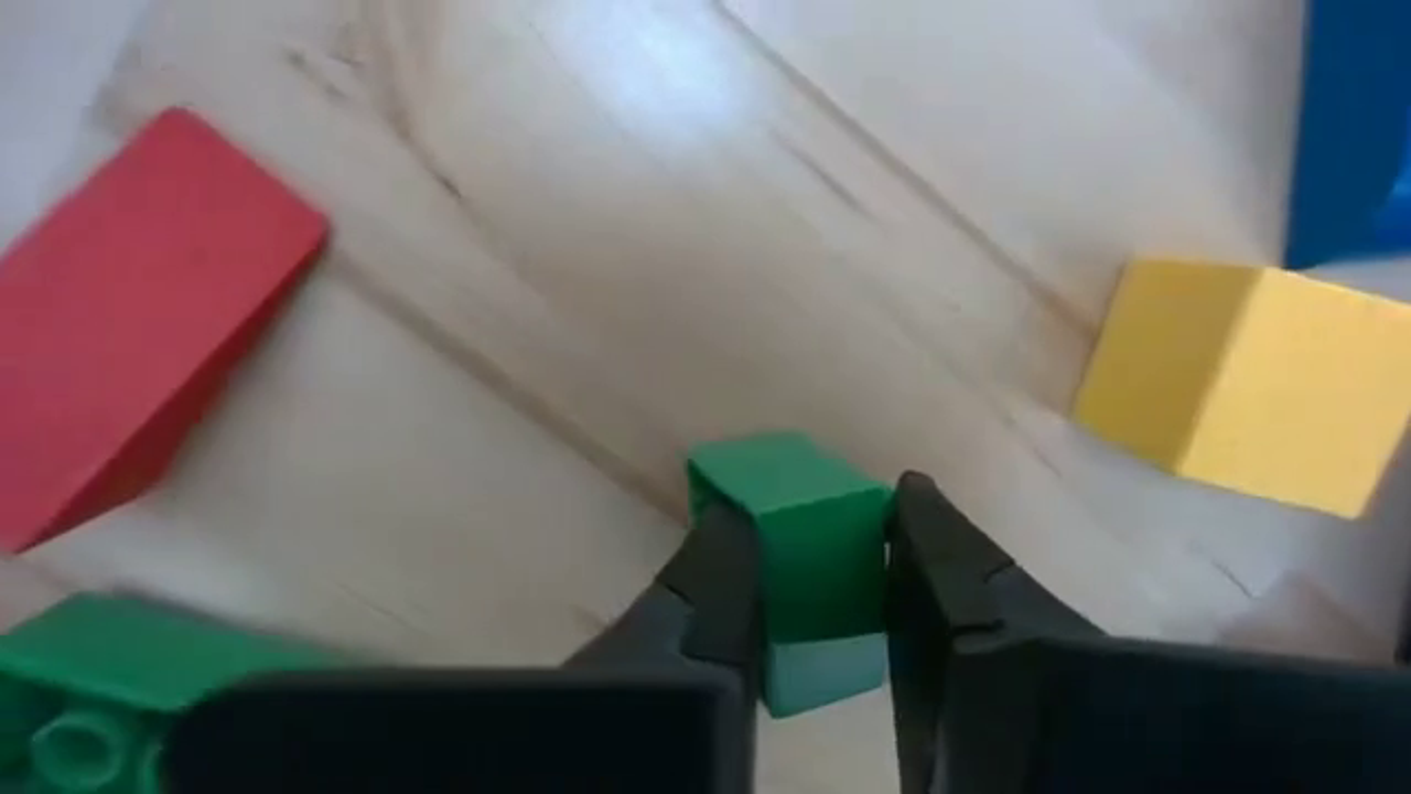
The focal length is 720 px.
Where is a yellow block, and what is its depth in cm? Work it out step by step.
Pixel: (1246, 382)
Opposite edges: (1221, 486), (1280, 271)
Apparent size = √((1280 − 1221)² + (486 − 271)²) = 223 px
Physical size ≈ 3.0 cm
Depth = focal length × physical size ÷ apparent size = 720 × 3.0 ÷ 223 = 9.7 cm
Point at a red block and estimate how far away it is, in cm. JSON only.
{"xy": [148, 276], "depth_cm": 10.7}
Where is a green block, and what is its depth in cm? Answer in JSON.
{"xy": [111, 662], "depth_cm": 11.4}
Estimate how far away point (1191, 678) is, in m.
0.04
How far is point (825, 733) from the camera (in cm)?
14.0
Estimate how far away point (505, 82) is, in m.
0.11
